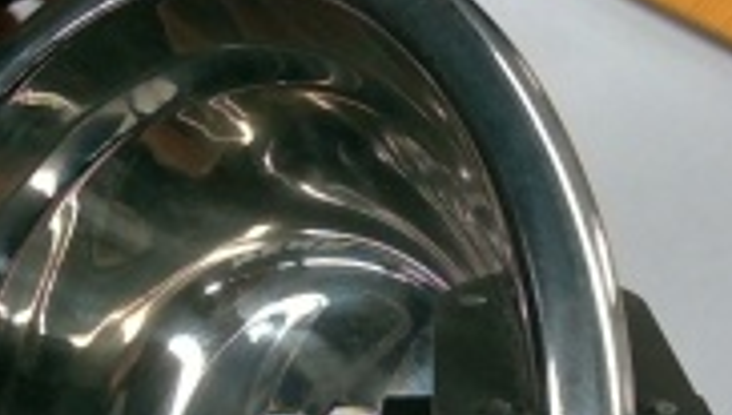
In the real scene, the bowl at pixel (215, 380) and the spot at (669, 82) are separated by 4.2 inches, point to point.
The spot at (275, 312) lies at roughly 6.4 inches from the camera.
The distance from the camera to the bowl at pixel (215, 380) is 6.4 inches.
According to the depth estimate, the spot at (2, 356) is 6.5 inches from the camera.
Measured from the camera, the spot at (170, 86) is 5.9 inches away.
